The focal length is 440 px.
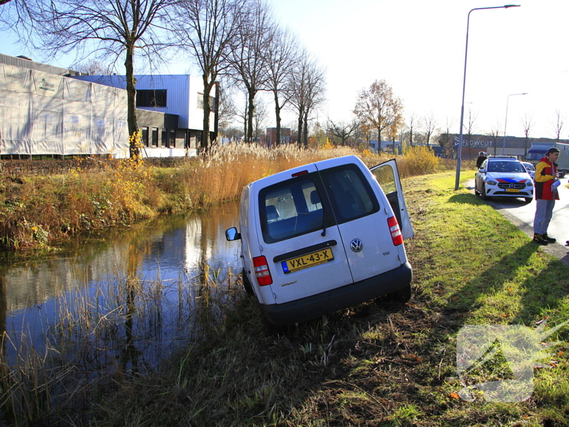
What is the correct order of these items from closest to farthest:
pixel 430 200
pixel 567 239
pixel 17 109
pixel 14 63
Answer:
pixel 567 239, pixel 430 200, pixel 17 109, pixel 14 63

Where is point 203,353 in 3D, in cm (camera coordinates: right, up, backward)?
(-89, -155, -490)

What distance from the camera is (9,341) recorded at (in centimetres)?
551

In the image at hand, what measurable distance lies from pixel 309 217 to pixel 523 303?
97.9 inches

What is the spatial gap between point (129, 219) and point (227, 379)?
11.2 meters

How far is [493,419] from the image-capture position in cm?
295

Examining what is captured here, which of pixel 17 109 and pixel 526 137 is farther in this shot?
pixel 526 137

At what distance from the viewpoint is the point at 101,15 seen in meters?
18.9

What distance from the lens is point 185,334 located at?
5.73 m

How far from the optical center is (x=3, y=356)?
5.08 meters

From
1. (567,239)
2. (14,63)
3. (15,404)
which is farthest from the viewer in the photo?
(14,63)

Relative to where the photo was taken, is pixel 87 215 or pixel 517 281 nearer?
pixel 517 281

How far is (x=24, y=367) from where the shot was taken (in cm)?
455

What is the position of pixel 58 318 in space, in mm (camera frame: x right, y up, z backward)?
(-3161, -1467, -6174)

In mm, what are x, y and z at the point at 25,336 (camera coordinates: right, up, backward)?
(-3044, -1445, -5183)

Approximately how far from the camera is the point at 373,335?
4451mm

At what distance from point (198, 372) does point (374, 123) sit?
47312 millimetres

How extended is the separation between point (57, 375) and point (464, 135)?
8383cm

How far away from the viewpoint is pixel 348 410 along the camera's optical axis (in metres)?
3.29

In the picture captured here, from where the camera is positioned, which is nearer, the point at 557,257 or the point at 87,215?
the point at 557,257

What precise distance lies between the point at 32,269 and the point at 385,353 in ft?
25.0

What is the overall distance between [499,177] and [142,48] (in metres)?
15.9

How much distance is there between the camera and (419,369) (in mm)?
3729
